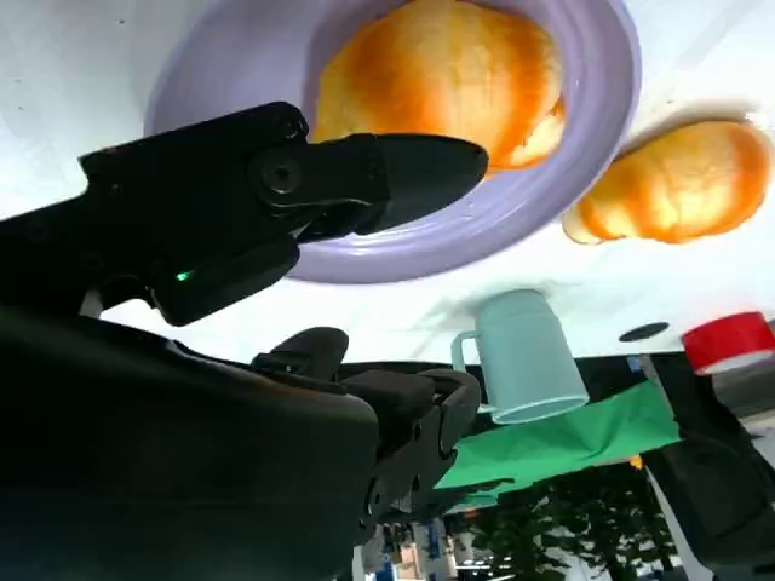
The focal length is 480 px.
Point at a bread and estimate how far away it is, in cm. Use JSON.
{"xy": [695, 182], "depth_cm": 23.3}
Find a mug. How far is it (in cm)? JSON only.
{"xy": [534, 381], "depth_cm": 36.5}
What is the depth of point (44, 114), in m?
0.179
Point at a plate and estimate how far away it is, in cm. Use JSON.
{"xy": [251, 53], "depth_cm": 16.7}
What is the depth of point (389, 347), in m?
0.467
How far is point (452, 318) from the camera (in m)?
0.427
